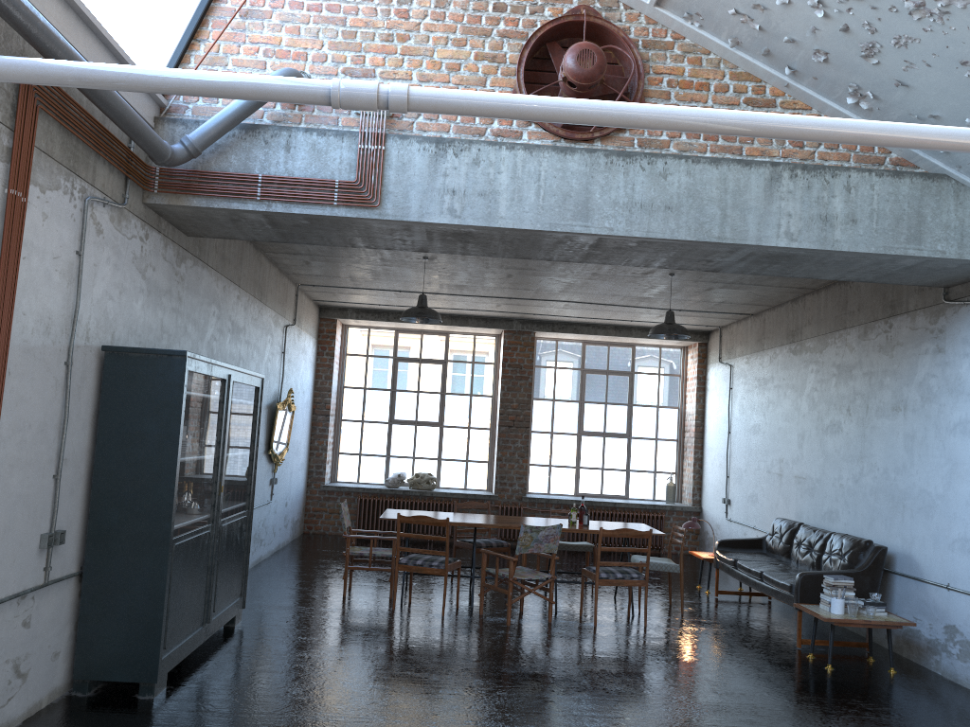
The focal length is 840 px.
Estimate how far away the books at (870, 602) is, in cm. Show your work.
Edges: (858, 600), (886, 603)
True size ~ 26.3 cm
Size in pixels = sqrt((886 - 858)**2 + (603 - 600)**2) = 28 px
Distance from the camera = focal length * true size / size in pixels = 840 * 26.3 / 28 = 789.0 cm
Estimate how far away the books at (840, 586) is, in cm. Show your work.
Edges: (822, 585), (854, 584)
True size ~ 28.8 cm
Size in pixels = sqrt((854 - 822)**2 + (585 - 584)**2) = 32 px
Distance from the camera = focal length * true size / size in pixels = 840 * 28.8 / 32 = 756.0 cm
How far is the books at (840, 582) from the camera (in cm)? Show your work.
Edges: (823, 581), (854, 583)
True size ~ 28.7 cm
Size in pixels = sqrt((854 - 823)**2 + (583 - 581)**2) = 31 px
Distance from the camera = focal length * true size / size in pixels = 840 * 28.7 / 31 = 777.7 cm
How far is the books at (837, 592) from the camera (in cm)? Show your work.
Edges: (822, 592), (855, 593)
True size ~ 29.6 cm
Size in pixels = sqrt((855 - 822)**2 + (593 - 592)**2) = 33 px
Distance from the camera = focal length * true size / size in pixels = 840 * 29.6 / 33 = 753.5 cm
